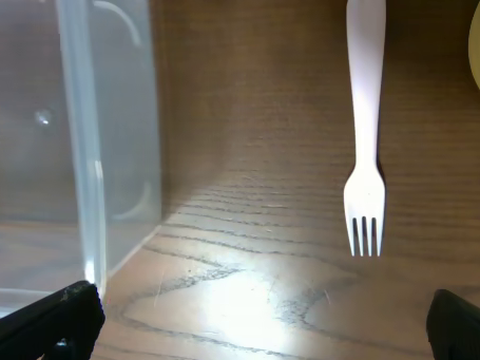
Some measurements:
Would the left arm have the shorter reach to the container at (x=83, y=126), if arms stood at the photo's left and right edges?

yes

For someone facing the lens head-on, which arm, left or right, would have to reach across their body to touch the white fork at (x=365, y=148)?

right

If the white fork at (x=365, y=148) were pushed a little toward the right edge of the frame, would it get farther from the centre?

yes

